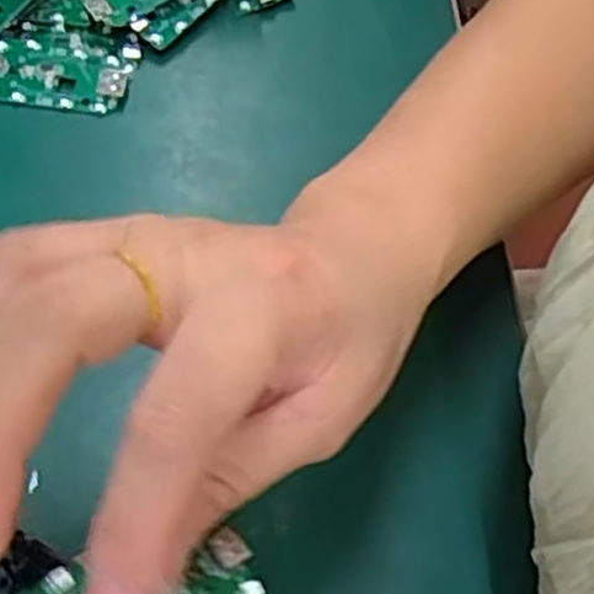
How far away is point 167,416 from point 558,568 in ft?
0.361

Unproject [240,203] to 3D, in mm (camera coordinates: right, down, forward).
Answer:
(-25, -41, 388)

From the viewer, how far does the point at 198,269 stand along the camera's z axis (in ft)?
0.612

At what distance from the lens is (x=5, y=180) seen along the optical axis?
14.82 inches

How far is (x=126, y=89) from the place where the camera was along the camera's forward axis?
40.0 cm

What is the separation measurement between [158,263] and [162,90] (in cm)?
23.7

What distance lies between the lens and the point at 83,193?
0.378m

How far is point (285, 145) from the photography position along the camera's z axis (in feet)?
1.318

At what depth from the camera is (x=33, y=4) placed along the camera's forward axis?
417 mm

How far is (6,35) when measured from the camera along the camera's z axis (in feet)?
1.329

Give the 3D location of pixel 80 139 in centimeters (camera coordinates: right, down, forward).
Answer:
(-9.7, -7.0, 39.2)

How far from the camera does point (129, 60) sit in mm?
410

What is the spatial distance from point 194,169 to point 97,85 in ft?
0.203

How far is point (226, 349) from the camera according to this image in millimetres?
174

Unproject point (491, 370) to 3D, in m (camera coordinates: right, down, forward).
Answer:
(0.073, 0.028, 0.348)
